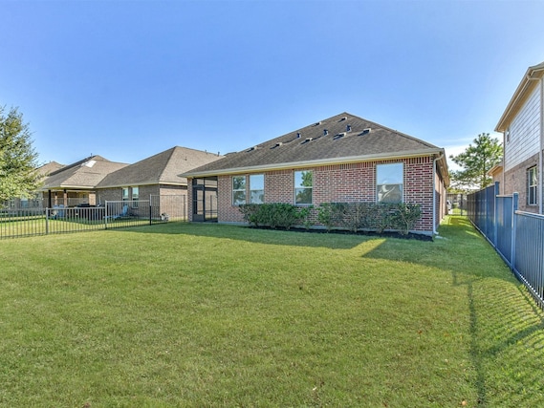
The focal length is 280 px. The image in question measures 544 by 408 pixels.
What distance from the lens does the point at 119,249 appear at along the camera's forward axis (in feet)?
25.1

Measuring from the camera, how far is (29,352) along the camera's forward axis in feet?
8.91

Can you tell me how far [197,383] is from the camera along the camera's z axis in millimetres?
2283

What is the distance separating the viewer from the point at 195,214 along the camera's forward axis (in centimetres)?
1649

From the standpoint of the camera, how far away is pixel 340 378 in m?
2.36

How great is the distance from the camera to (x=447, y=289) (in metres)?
4.57

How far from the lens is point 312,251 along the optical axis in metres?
7.15

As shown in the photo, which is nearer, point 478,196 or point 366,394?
point 366,394

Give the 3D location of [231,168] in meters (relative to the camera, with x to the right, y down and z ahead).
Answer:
(-2.04, -1.77, 14.00)

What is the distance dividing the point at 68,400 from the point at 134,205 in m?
21.5

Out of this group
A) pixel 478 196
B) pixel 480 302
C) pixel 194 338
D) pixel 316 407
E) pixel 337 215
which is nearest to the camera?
pixel 316 407

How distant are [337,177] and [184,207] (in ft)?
39.4

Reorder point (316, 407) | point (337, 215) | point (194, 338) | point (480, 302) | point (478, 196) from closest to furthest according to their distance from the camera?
1. point (316, 407)
2. point (194, 338)
3. point (480, 302)
4. point (337, 215)
5. point (478, 196)

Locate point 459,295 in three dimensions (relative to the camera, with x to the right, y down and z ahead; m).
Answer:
(2.76, 1.36, 4.30)

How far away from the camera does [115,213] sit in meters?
22.1

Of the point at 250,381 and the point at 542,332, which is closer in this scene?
the point at 250,381

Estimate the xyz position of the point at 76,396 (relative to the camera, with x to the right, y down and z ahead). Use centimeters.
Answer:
(-152, 149, 211)

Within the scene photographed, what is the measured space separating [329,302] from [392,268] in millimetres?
2221

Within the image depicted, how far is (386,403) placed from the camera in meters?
2.08

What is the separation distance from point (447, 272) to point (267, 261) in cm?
349

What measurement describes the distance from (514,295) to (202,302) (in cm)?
474

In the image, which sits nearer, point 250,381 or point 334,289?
point 250,381

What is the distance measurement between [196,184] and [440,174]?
13483 mm
